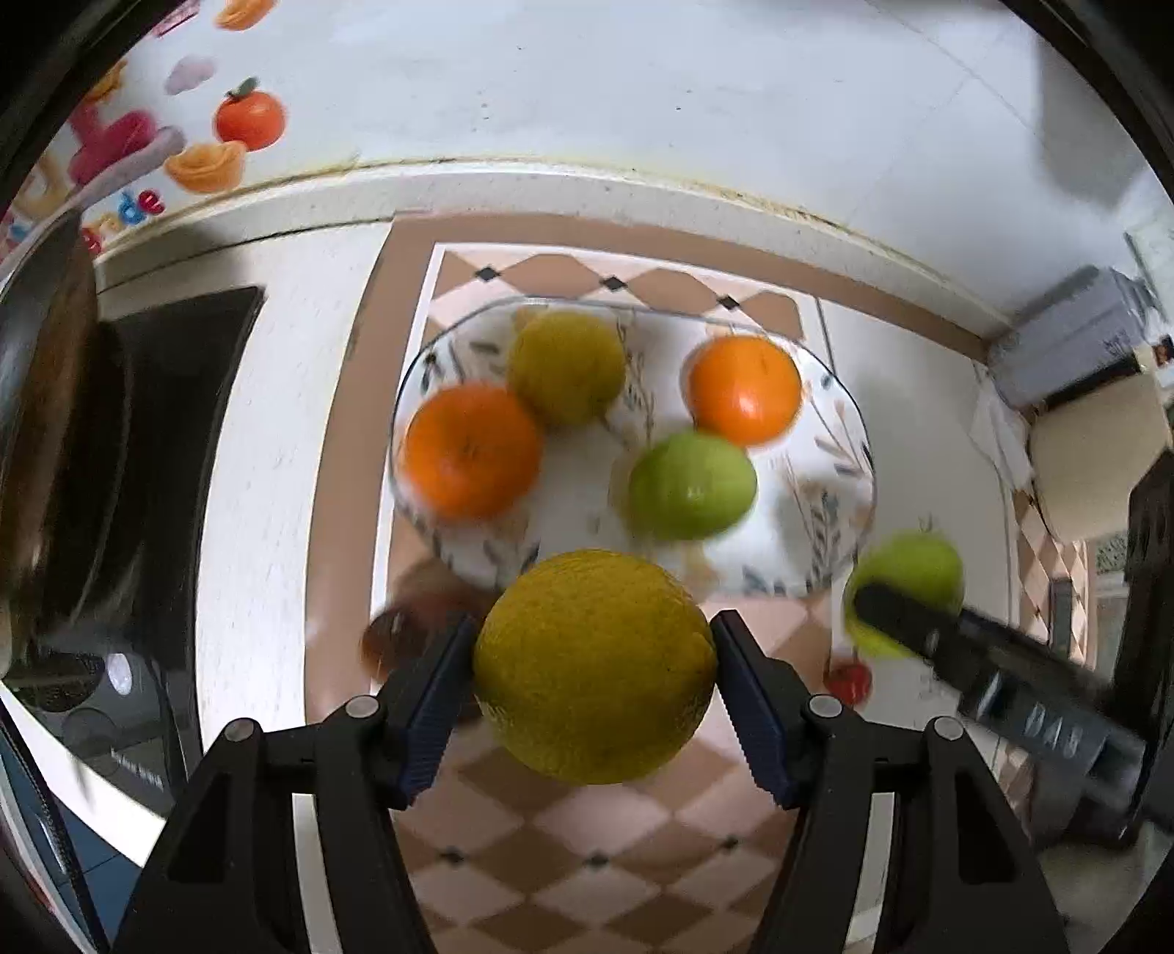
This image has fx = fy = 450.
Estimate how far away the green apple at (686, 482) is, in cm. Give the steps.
Actual size ≈ 5.1 cm
Edge pixels: (682, 430), (692, 542)
Size in the image = sqrt((692 - 682)^2 + (542 - 430)^2) = 112 px
Distance = focal length * actual size / size in the image = 450 * 5.1 / 112 = 20.5 cm
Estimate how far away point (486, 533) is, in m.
0.22
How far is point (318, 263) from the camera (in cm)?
25.4
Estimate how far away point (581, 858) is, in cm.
19.9
